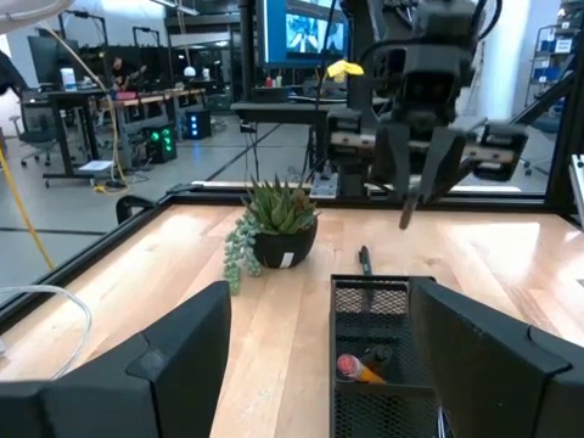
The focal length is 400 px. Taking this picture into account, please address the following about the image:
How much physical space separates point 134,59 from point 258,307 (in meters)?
5.000

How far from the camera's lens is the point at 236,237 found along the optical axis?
20.18 inches

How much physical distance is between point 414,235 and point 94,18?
528.9cm

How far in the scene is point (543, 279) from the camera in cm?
49.0

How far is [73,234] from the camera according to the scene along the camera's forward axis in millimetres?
2904

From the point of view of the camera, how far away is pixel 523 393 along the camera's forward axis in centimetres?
6.3

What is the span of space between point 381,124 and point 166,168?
471.6 centimetres

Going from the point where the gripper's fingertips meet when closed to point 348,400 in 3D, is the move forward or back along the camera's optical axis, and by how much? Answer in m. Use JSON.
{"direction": "forward", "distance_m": 0.176}

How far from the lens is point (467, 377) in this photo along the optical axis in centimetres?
7.8

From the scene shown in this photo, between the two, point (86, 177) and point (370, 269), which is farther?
point (86, 177)

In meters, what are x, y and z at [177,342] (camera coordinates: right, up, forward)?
(-0.021, -0.022, 0.069)

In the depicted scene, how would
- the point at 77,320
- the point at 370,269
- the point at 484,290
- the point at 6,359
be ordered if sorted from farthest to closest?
the point at 370,269 > the point at 484,290 > the point at 77,320 > the point at 6,359

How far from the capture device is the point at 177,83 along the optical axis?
16.820 feet

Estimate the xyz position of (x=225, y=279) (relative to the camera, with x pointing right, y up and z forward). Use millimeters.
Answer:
(-84, -76, 492)

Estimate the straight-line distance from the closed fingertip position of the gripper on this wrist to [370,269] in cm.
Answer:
42.5

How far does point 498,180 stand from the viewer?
0.396m

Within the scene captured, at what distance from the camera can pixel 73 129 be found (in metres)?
4.341

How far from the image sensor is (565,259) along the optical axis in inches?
21.22

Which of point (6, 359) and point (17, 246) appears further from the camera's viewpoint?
point (17, 246)

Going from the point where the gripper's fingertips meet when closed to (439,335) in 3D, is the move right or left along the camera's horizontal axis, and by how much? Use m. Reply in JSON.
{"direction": "right", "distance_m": 0.027}

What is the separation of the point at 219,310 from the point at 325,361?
11.48 inches

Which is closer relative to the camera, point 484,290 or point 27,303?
point 27,303

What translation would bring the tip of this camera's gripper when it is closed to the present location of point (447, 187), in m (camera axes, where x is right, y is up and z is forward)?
(0.142, 0.050, 0.273)

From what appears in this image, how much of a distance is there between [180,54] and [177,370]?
561.9 centimetres

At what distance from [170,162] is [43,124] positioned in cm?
146.1

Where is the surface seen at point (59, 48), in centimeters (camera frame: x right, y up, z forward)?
(-224.9, 164.9, 370.6)

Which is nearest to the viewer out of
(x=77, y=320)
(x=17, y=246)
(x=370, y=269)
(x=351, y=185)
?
(x=77, y=320)
